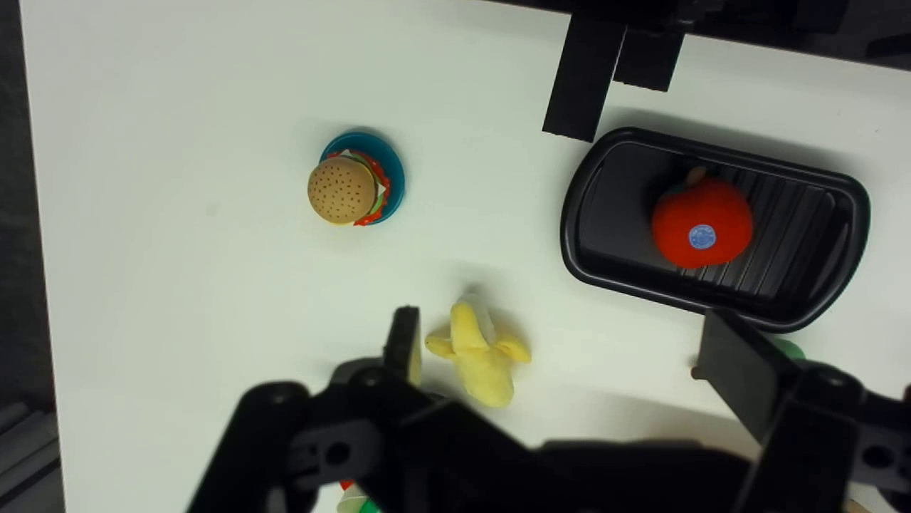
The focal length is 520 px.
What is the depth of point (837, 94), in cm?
44.6
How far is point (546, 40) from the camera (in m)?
0.491
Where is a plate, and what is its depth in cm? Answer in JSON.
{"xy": [396, 178], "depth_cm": 55.4}
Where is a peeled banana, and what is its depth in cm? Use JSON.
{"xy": [484, 363], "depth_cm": 53.2}
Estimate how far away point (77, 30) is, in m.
0.602
